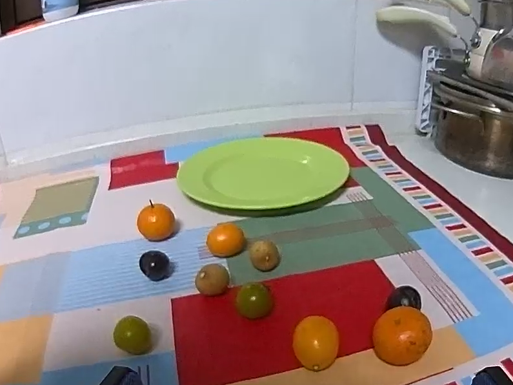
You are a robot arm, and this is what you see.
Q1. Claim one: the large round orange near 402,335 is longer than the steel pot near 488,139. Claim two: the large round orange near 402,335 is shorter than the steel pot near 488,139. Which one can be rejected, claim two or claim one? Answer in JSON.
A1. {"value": "claim one"}

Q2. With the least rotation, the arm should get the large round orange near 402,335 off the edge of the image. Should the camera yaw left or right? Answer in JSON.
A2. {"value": "left"}

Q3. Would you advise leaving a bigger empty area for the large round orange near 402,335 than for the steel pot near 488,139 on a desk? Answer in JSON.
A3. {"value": "no"}

